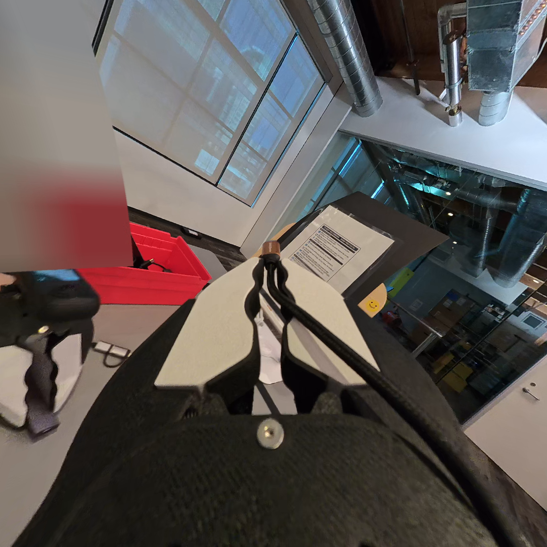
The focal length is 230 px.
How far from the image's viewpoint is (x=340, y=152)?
3.59 m

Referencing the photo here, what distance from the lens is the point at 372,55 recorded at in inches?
118.63

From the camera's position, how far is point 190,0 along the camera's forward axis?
2.12 meters

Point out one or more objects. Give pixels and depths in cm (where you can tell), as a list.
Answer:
- red bin [142,281]: 46.8 cm
- paper sheet [340,251]: 53.9 cm
- black braided usb-c cable [296,308]
- grey table [124,319]: 45.6 cm

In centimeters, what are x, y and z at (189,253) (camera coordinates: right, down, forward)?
(-24.0, -5.6, 65.2)

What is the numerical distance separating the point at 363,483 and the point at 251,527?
21 mm

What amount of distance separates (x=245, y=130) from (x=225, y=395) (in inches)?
141.07

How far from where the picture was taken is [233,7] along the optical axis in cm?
231.2

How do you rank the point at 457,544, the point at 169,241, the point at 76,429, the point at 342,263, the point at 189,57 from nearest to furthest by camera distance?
the point at 457,544 → the point at 76,429 → the point at 342,263 → the point at 169,241 → the point at 189,57

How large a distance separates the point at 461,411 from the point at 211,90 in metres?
5.11

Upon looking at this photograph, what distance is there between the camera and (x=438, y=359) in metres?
4.06

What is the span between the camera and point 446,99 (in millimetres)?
2456

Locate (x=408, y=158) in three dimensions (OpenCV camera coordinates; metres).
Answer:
(2.053, -1.746, 3.485)

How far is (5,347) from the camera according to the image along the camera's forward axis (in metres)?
0.23

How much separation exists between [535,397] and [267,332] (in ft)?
12.32

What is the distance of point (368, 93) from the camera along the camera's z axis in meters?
2.81

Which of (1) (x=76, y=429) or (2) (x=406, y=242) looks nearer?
(1) (x=76, y=429)

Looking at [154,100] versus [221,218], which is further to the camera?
[221,218]
